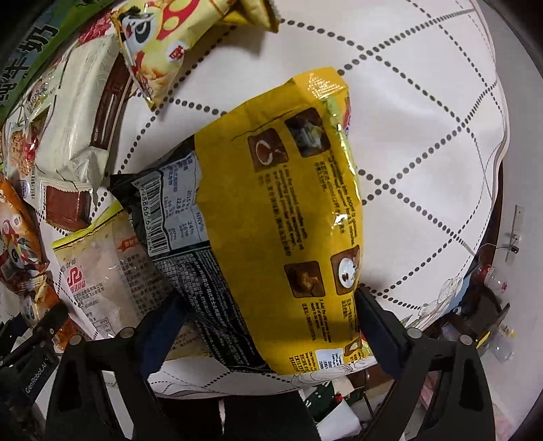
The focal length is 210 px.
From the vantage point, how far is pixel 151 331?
67 millimetres

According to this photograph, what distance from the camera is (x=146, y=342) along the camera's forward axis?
0.198 ft

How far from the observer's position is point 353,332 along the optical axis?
87 millimetres

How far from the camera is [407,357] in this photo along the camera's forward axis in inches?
2.01

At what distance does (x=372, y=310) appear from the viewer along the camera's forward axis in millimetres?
81

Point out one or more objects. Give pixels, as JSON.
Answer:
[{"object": "yellow panda bag", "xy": [170, 44]}, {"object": "white tablecloth", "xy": [424, 119]}]
